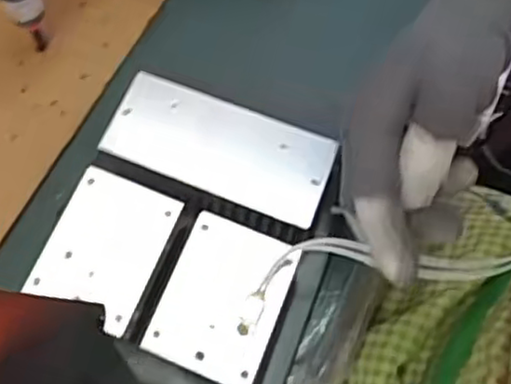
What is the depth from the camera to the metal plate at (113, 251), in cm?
33.4
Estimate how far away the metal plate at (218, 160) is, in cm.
35.4
